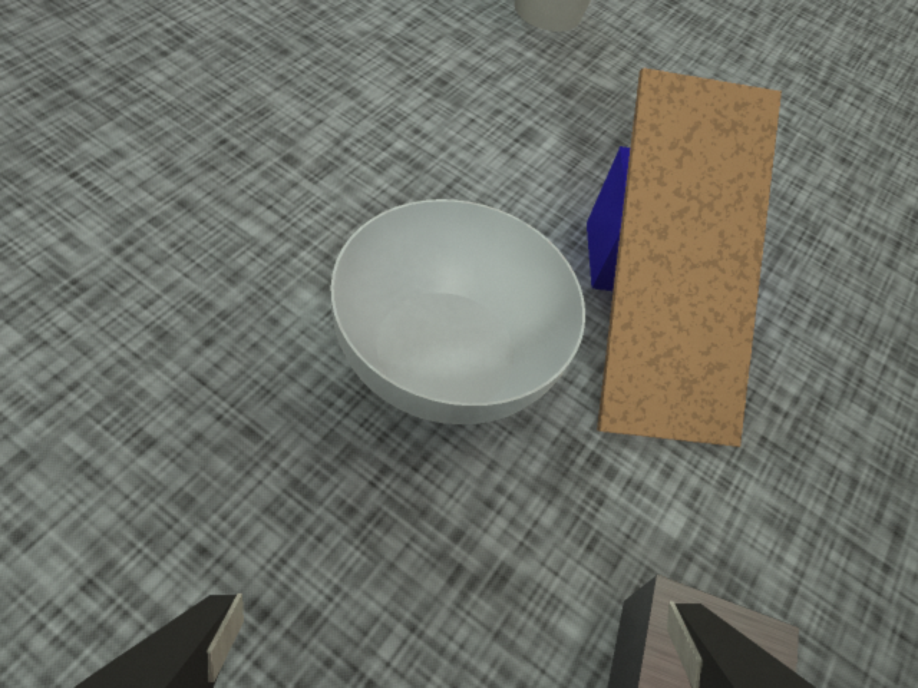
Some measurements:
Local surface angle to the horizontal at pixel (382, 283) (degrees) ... 49
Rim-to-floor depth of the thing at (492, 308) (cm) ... 4.8
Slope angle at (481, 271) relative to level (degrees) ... 50
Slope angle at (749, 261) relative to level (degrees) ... 34
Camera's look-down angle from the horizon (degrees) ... 55
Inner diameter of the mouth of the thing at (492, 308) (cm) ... 11.9
